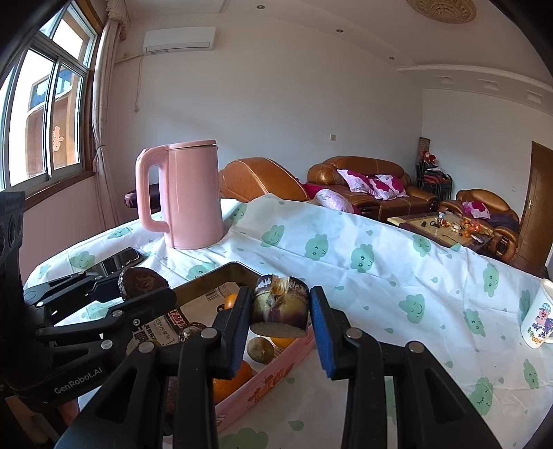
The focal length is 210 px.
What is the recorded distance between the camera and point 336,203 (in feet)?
4.560

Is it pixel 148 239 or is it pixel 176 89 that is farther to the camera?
pixel 176 89

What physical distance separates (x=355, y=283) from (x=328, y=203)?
1161 mm

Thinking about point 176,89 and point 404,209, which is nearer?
point 176,89

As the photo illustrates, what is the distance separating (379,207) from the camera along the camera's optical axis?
7.201 ft

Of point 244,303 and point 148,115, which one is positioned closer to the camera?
point 244,303

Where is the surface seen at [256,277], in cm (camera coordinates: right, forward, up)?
(-2.9, 27.1, -5.1)

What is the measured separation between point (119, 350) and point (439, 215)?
217.3 cm

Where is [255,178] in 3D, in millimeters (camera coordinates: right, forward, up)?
(-152, 1324, 382)

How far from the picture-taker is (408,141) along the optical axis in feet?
10.884

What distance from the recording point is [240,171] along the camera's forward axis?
1468 millimetres

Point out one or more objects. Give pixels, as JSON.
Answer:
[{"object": "air conditioner", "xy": [180, 40]}, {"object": "white cartoon mug", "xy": [537, 318]}, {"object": "window", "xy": [41, 114]}]

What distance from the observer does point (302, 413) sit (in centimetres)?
14.1

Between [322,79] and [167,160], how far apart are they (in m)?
2.923

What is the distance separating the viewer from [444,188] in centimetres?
296.8

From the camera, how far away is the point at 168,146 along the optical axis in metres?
0.329

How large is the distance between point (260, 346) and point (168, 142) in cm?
234.6

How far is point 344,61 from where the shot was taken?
225.1 centimetres
